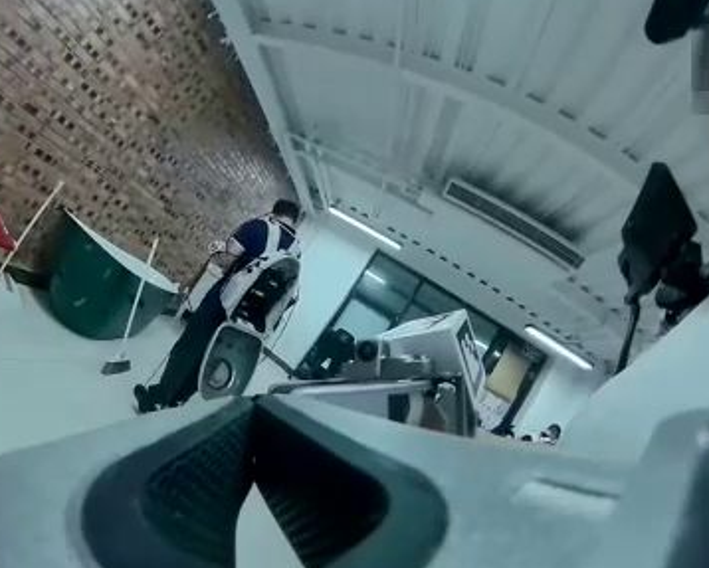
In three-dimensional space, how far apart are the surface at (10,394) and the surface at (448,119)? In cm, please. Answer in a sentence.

The segment joining the surface at (10,394) and the surface at (448,119) has a length of 345.6 cm.

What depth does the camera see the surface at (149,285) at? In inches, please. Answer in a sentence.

Along the camera's viewing axis, the surface at (149,285) is 68.8 in out.

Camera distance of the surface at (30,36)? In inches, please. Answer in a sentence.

The distance between the lens and the surface at (30,36) is 23.9 in.

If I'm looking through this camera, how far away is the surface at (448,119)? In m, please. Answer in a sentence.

From the viewpoint of this photo, the surface at (448,119) is 2.486 m away.

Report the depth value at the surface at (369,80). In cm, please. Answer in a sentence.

Looking through the camera, the surface at (369,80) is about 243.3 cm away.

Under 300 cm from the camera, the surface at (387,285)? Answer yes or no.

no

